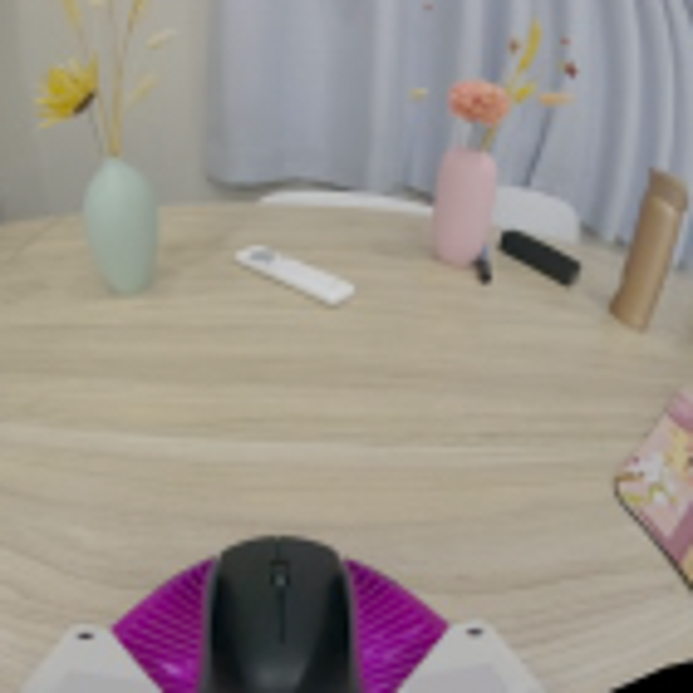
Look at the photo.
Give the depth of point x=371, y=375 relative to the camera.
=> approximately 32.3 cm
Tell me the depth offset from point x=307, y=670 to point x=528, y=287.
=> approximately 42.0 cm
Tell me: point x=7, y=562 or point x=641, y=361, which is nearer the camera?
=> point x=7, y=562
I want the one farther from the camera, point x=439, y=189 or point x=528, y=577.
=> point x=439, y=189
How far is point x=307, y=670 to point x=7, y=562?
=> approximately 18.2 cm
